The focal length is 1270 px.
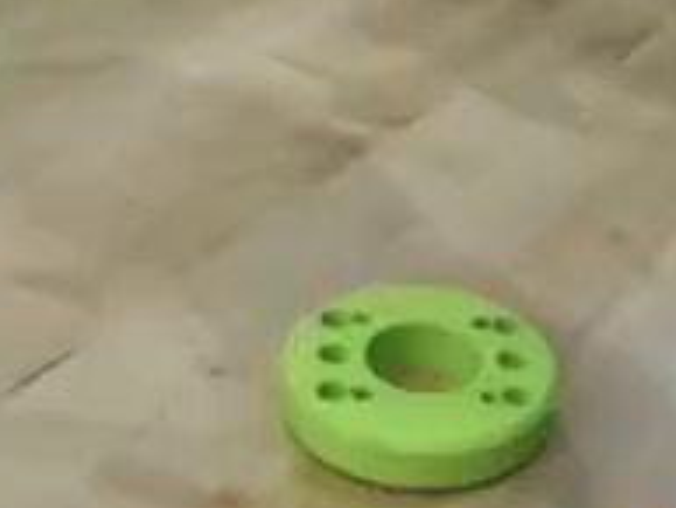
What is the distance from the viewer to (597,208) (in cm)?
55.0

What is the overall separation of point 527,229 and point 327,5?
23.2cm

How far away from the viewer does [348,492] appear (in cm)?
39.8

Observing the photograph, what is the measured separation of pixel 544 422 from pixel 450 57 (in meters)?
0.30

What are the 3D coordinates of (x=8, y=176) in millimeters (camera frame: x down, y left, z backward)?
(-29, 125, -545)

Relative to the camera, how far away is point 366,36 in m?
0.68

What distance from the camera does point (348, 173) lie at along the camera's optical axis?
56.3 cm

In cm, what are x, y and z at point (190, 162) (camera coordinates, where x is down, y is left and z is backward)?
(-3.7, 5.8, -56.1)

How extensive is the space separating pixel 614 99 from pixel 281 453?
31.3cm

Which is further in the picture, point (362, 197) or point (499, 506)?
point (362, 197)

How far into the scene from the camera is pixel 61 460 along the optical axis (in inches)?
16.00

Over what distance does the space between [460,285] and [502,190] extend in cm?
7.7

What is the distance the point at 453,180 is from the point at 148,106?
0.14m

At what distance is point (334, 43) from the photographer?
673 mm

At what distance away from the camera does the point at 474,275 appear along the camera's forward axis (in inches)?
19.69

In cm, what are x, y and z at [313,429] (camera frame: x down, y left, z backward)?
(5.4, 0.7, -40.3)

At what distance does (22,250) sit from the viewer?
502 mm

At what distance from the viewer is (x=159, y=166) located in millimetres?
557

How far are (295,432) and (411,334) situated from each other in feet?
0.17
